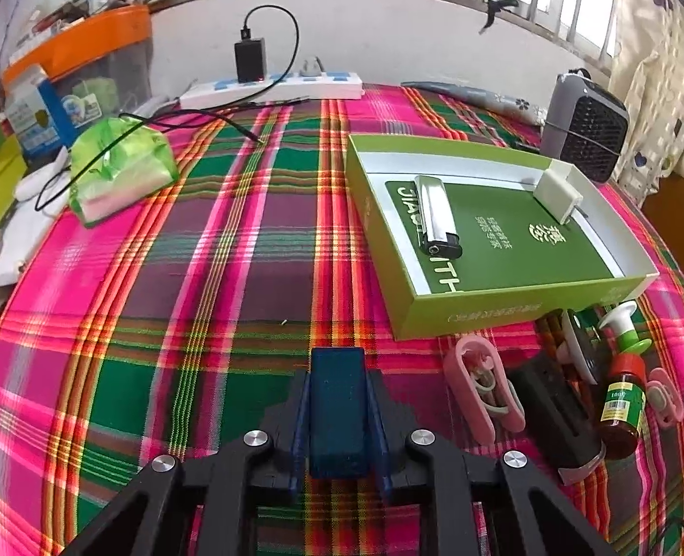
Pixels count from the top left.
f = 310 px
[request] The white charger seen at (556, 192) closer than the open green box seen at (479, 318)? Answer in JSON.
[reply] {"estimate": false}
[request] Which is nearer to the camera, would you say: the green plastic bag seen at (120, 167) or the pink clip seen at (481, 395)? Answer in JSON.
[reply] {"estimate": "pink clip"}
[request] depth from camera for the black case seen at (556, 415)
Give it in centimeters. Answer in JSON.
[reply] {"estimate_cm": 9.8}
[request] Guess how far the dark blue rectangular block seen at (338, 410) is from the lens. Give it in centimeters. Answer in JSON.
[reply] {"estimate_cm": 10.4}
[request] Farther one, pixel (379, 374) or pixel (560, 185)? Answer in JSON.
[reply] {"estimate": "pixel (560, 185)"}
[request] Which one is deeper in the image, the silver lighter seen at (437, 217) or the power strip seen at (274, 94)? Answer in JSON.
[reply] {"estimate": "power strip"}
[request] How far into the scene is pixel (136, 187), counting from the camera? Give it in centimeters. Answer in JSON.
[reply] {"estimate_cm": 19.2}
